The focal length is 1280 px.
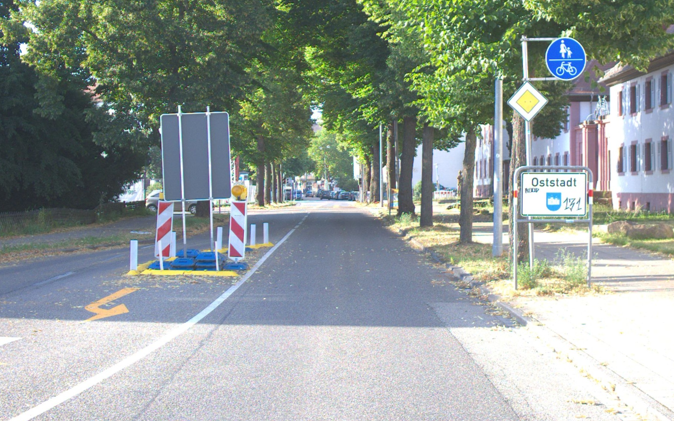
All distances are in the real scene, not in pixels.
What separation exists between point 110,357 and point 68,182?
136ft

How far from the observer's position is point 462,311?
53.5 feet

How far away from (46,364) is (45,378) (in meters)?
0.79

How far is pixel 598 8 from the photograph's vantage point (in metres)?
18.5

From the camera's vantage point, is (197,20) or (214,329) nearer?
(214,329)

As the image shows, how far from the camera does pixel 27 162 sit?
50.1m

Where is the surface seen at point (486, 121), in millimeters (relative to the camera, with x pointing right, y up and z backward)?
(3408, 2019, -29208)

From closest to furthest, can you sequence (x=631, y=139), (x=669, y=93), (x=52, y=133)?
(x=52, y=133) → (x=669, y=93) → (x=631, y=139)

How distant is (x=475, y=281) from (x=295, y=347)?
8.49 m

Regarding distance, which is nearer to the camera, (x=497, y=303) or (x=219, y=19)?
(x=497, y=303)

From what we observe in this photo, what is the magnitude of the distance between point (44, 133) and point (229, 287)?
35.1 metres

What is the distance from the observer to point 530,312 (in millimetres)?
15324

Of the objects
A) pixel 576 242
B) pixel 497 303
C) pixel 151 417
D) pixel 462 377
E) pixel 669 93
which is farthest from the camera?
pixel 669 93

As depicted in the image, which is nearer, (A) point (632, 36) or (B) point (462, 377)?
(B) point (462, 377)

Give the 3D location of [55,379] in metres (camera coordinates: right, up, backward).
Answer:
(-2.25, -1.35, -10.21)

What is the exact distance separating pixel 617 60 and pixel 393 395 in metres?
11.9

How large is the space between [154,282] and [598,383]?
1078cm

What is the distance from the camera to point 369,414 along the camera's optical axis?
351 inches

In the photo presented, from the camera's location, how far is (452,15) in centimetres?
1924

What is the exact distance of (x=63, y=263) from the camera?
25201 mm

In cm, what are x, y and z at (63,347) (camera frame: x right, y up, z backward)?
(-261, -130, -1219)

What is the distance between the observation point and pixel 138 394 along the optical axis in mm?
9595

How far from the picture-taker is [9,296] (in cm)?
1778
